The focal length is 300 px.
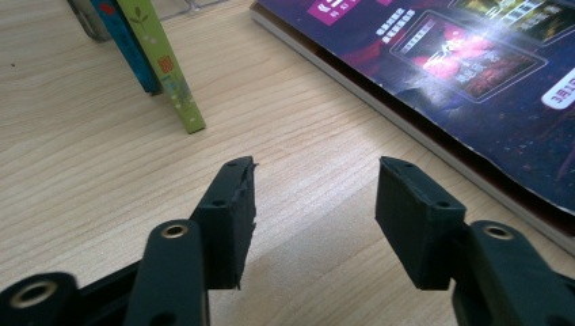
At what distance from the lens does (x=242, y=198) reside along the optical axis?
80mm

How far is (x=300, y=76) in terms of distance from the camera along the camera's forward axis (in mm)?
194

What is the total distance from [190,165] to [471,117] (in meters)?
0.137

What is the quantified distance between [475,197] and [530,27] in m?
0.097

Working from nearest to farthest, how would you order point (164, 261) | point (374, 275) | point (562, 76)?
point (164, 261) < point (374, 275) < point (562, 76)

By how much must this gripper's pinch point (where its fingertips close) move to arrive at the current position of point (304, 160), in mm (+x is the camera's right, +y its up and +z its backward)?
(-1, 9, -37)

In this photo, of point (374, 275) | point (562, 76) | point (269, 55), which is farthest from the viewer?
point (269, 55)

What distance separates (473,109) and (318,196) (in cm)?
8.5

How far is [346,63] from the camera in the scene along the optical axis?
0.169 meters

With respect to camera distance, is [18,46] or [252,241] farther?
[18,46]

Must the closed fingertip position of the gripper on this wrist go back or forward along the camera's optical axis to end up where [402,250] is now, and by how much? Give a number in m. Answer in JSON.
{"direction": "back", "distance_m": 0.031}

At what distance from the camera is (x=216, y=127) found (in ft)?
0.538

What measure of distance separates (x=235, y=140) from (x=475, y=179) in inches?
4.75

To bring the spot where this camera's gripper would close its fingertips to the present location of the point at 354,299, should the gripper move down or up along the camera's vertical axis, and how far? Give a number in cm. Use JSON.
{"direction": "down", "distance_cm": 4.4}

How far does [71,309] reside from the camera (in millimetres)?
51

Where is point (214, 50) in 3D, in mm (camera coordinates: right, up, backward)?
(-53, 81, -210)

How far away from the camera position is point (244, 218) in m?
0.082

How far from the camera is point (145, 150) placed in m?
0.153

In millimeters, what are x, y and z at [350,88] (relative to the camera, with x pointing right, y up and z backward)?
(38, 46, -182)

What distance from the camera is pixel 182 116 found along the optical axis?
0.482 ft

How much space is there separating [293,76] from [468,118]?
105 millimetres

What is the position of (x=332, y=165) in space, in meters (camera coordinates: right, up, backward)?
(0.022, -0.001, -0.149)

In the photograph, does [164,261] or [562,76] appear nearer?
[164,261]

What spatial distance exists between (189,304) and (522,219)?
0.148 m

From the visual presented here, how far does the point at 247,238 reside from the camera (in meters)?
0.086

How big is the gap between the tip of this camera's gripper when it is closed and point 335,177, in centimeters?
3.4
